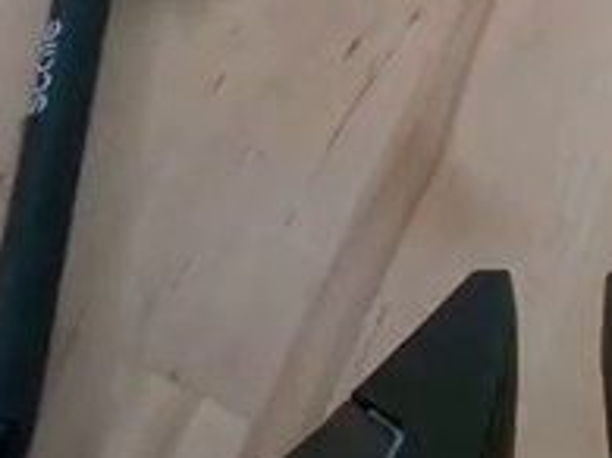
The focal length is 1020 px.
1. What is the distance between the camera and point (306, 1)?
0.205 m
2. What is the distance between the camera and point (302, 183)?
0.192 m
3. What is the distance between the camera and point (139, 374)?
0.175 m
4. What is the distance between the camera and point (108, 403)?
0.172 m
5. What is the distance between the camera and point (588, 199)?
0.202 m
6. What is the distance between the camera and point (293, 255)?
0.186 m
